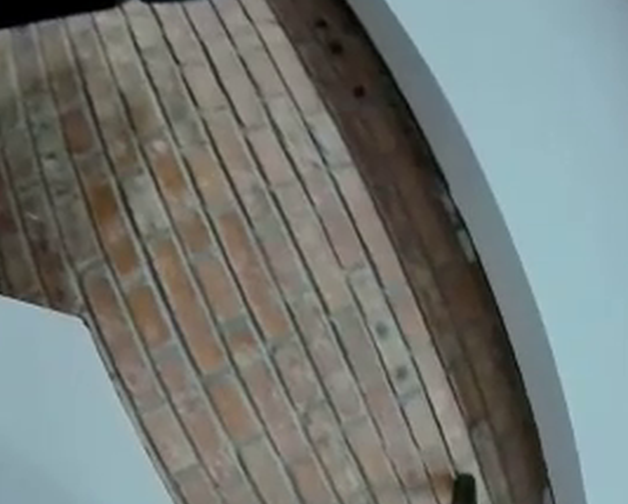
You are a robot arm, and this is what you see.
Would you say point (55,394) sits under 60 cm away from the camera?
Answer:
Yes
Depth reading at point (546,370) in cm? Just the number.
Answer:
55.3
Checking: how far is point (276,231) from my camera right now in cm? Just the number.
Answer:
63.1
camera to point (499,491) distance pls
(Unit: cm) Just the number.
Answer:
58.2
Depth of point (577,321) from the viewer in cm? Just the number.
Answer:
56.9
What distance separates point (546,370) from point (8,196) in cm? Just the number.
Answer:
102.0
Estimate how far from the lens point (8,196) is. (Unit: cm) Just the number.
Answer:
54.7
